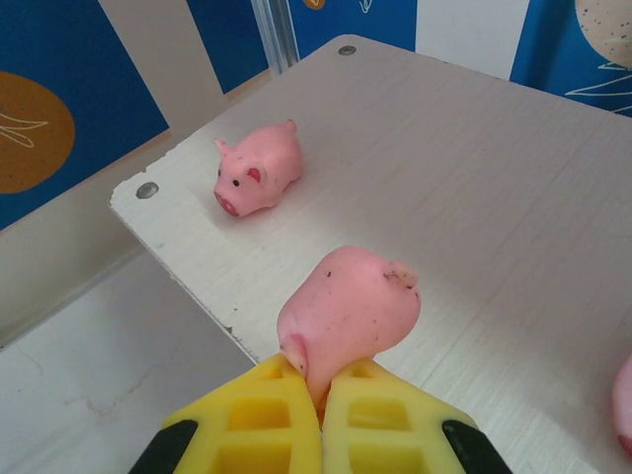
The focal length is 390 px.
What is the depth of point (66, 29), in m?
0.467
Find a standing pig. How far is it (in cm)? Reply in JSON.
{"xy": [259, 175], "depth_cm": 16.7}
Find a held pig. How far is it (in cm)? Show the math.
Position in the image: (351, 316)
Edges: (288, 360), (404, 264)
Apparent size = sqrt((404 - 288)^2 + (360 - 264)^2) = 151 px
Physical size: about 3.1 cm
Depth = focal length * physical size / apparent size = 390 * 3.1 / 151 = 8.0 cm
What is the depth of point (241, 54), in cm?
63.8
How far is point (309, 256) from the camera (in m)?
0.164
